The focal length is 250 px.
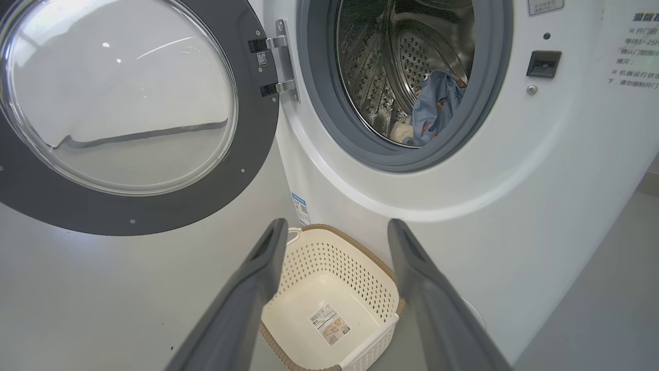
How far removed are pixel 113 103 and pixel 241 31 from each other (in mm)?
219

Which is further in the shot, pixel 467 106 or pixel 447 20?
pixel 447 20

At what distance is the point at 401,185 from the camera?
39.6 cm

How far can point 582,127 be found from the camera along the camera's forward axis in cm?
19.1

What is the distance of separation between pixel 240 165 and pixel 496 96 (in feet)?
1.393

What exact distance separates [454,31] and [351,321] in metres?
0.631

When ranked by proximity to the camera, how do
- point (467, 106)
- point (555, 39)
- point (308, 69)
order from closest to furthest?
point (555, 39) → point (467, 106) → point (308, 69)

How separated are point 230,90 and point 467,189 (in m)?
0.390

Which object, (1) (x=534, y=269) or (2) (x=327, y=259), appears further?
(2) (x=327, y=259)

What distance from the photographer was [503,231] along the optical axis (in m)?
0.281

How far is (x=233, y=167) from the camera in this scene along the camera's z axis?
1.609 ft

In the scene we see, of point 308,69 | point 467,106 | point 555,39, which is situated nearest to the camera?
point 555,39

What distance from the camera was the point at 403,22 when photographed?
56.2cm

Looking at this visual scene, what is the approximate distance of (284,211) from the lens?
0.826 meters

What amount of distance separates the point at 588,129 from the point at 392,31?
0.497 meters

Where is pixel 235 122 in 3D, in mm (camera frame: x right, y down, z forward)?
(-165, -110, 451)

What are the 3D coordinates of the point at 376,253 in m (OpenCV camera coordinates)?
(0.096, 0.138, 0.497)

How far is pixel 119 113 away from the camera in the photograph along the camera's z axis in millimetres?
360

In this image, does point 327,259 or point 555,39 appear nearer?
point 555,39

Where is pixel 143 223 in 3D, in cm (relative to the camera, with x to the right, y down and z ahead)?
(-33.8, 7.4, 45.9)

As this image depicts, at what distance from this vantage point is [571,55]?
186mm

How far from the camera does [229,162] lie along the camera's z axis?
1.575 ft

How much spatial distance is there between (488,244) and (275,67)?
17.00 inches
